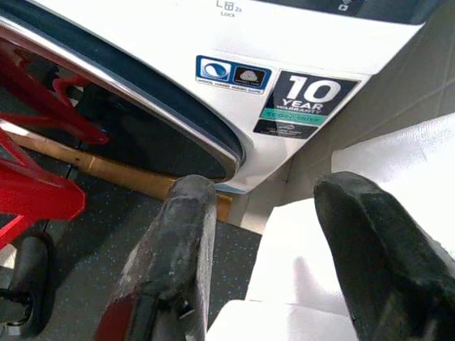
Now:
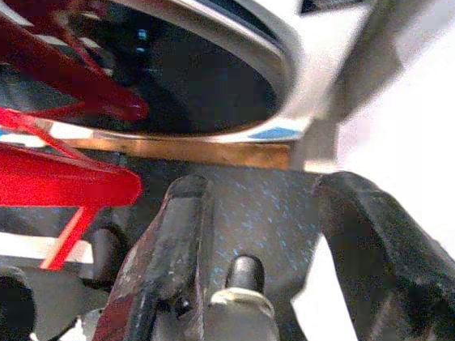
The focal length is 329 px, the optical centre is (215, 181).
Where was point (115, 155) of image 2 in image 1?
[66, 168]
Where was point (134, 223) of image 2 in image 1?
[68, 237]
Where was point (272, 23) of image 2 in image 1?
[232, 128]
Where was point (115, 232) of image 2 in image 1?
[46, 242]
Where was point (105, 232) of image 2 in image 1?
[35, 241]
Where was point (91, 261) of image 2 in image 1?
[12, 267]
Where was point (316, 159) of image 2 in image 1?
[254, 215]
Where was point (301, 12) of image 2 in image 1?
[255, 128]
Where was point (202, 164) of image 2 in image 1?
[149, 198]
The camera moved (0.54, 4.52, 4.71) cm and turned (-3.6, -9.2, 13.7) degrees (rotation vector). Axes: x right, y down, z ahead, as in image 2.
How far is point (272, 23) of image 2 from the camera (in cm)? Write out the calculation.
Same point in image 1: (232, 128)
Lens distortion: small
Without the rotation = (232, 128) rotated by (3.6, 9.2, -13.7) degrees = (270, 96)
Parallax in y = 96 - 23 = 73 px
Pixels from centre = 96 - 181 = -85 px
Depth = (focal length * move down - pixels from centre * move ahead) / parallax = (329 * 4.52 - (-85) * 4.71) / 73 = (1487.08 - (-400.35)) / 73 = 1887.43 / 73 = 25.9 cm
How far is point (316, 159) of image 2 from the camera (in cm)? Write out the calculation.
Same point in image 1: (254, 215)
Lens distortion: small
Without the rotation = (254, 215) rotated by (3.6, 9.2, -13.7) degrees = (313, 178)
Parallax in y = 178 - 159 = 19 px
Pixels from centre = 178 - 181 = -3 px
Depth = (focal length * move down - pixels from centre * move ahead) / parallax = (329 * 4.52 - (-3) * 4.71) / 19 = (1487.08 - (-14.13)) / 19 = 1501.21 / 19 = 79.0 cm
